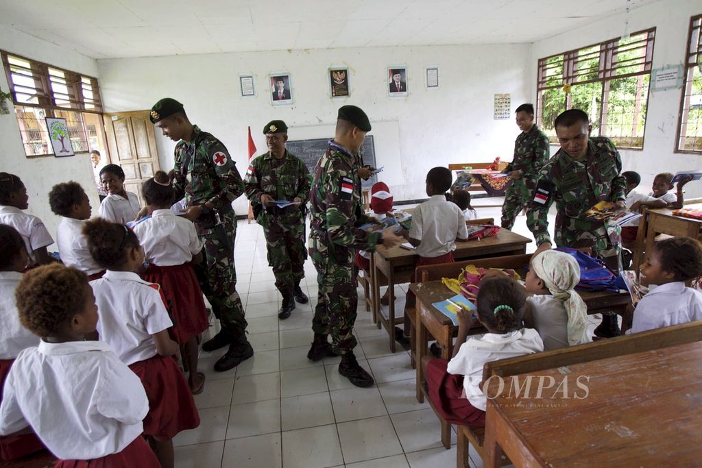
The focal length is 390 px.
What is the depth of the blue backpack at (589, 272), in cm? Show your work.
Endpoints: (556, 249), (622, 279)
Actual size: about 36.5 cm
Size in pixels = sqrt((622 - 556)^2 + (279 - 249)^2) = 72 px
Depth = focal length * actual size / size in pixels = 390 * 36.5 / 72 = 197.7 cm
